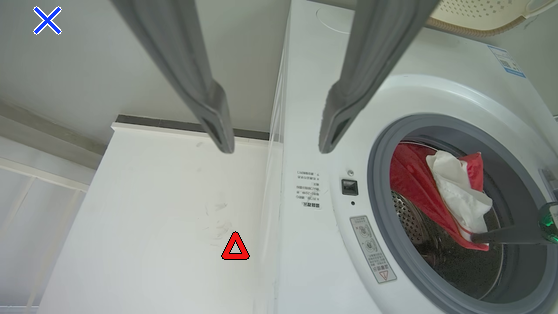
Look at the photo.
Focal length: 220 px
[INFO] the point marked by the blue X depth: 0.56 metres
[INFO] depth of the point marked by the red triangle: 0.78 metres
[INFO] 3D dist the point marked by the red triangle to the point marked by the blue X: 0.89 metres
